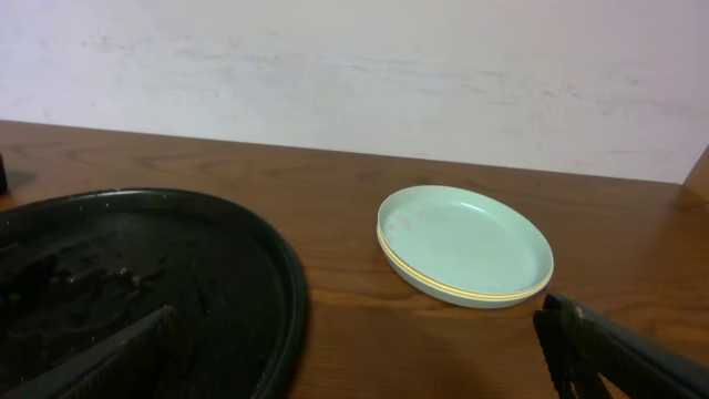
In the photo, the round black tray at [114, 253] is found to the left of the gripper.
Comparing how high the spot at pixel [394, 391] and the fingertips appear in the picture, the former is lower.
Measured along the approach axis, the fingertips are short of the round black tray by 224 mm.
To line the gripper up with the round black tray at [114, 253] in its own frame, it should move 235 mm left and 125 mm down.
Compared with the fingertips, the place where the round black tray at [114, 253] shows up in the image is higher.
